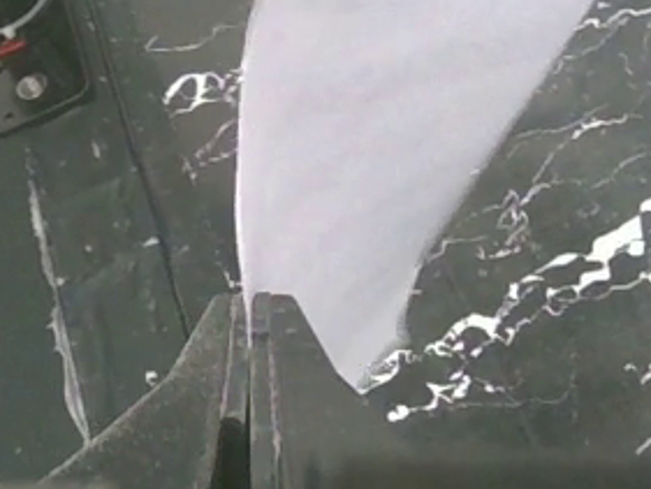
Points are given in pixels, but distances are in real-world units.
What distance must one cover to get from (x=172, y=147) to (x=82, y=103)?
75mm

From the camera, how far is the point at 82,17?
638 mm

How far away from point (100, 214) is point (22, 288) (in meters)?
0.06

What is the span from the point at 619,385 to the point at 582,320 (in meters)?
0.03

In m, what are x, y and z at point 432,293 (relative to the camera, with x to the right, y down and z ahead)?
(0.051, 0.023, 0.492)

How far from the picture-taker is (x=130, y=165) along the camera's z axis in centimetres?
57.6

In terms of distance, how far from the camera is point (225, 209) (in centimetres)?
54.6

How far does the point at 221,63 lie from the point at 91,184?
4.11 inches

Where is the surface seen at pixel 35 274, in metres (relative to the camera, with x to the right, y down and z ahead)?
(-0.162, 0.017, 0.555)

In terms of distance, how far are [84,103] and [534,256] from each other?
0.29 m

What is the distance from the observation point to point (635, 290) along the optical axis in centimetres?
46.7

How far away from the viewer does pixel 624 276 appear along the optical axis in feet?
1.55

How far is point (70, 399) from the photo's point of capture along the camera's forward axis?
514mm

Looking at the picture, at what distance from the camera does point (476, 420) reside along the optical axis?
1.509 feet

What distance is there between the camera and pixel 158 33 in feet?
2.02

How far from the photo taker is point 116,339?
1.725 ft

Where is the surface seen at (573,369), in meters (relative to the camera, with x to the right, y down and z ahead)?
(0.110, 0.055, 0.458)

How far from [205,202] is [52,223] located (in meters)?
0.09
